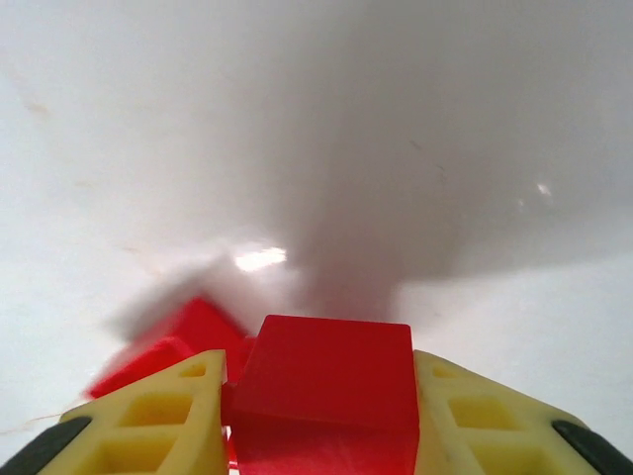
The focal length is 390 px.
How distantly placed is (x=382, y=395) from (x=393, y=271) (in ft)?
0.151

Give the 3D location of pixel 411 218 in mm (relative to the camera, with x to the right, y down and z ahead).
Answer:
(27, -5, 106)

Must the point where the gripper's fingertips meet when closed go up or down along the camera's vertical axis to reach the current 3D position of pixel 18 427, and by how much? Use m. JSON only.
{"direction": "down", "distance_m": 0.058}

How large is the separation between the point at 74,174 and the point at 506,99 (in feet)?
0.396

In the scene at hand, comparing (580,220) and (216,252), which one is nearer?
(580,220)

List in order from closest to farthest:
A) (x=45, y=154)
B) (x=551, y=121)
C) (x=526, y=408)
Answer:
(x=526, y=408) < (x=551, y=121) < (x=45, y=154)

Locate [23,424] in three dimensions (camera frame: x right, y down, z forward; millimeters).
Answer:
(-139, 89, 184)

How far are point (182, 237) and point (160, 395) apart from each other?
0.059 meters

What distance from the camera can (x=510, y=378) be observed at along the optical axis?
12.6 cm

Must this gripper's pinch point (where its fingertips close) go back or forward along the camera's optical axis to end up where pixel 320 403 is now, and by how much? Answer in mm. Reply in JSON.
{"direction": "back", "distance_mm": 23}

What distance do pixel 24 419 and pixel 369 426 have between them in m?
0.194

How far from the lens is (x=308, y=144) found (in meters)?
0.101

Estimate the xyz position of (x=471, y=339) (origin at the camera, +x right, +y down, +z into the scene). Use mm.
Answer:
(49, 32, 121)

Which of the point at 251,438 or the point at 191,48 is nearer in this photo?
the point at 251,438

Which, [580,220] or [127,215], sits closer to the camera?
[580,220]

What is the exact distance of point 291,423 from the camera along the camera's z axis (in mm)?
68

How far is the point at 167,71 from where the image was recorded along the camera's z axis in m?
0.098

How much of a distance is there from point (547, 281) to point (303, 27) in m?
0.093

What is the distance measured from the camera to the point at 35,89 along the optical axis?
0.347 ft

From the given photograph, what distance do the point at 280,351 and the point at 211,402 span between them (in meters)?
0.019

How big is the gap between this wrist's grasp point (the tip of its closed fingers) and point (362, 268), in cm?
3.5

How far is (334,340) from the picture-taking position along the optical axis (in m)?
0.087

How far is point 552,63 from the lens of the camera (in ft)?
0.278

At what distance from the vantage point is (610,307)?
0.109 metres

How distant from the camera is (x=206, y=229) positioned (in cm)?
11.8

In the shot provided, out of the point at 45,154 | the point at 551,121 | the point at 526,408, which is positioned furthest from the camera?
the point at 45,154

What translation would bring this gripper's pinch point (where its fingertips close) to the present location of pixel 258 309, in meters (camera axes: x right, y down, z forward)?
(-0.020, -0.010, 0.035)
